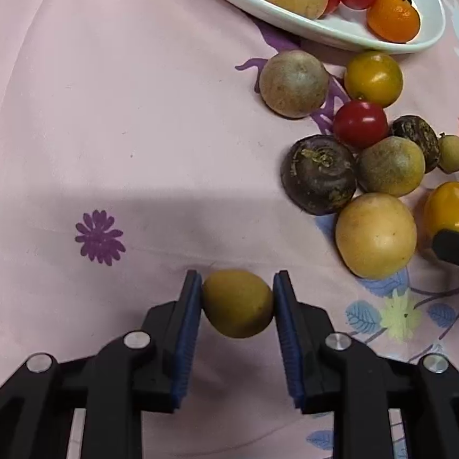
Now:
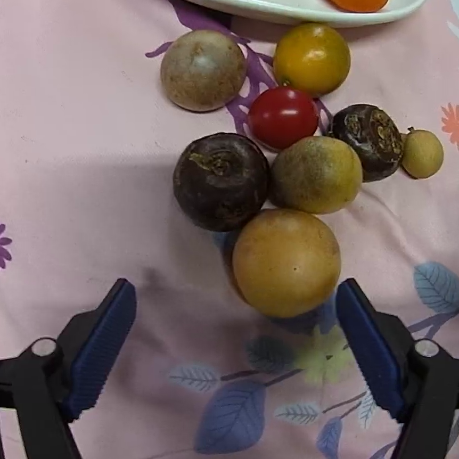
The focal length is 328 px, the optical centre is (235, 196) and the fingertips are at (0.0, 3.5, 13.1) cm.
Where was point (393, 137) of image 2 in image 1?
[434, 140]
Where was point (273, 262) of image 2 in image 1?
[378, 231]
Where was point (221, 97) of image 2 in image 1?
[314, 106]
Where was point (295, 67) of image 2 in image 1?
[368, 85]
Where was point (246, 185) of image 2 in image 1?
[348, 174]
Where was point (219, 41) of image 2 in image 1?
[314, 60]
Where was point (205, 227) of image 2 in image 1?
[313, 210]
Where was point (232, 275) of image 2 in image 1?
[336, 250]
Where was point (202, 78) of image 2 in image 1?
[305, 90]
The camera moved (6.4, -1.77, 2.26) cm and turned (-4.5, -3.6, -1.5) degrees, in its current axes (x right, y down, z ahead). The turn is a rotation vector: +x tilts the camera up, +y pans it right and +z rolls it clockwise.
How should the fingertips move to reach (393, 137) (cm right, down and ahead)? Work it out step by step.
Match in image 1: (434, 140)
Lens distortion: too large to triangulate
Depth: about 15.1 cm
Right of the camera: about 8.0 cm
Down from the camera: about -3.0 cm
Offset = (right, down, depth) - fingertips = (8.0, -3.0, 15.1) - (0.0, 3.5, 13.1) = (8.0, -6.5, 2.0) cm
Between the fingers? no
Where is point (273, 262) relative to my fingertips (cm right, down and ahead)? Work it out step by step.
Match in image 1: (378, 231)
Lens distortion: too large to triangulate
Depth: about 12.3 cm
Right of the camera = (x - centre x) * depth / focal length = (273 - 235) * 12.3 / 328 = 1.4 cm
Down from the camera = (y - centre y) * depth / focal length = (262 - 196) * 12.3 / 328 = 2.5 cm
Offset = (right, down, depth) - fingertips = (1.4, 2.5, 12.3) - (0.0, 3.5, 13.1) = (1.4, -1.0, -0.8) cm
Between the fingers? maybe
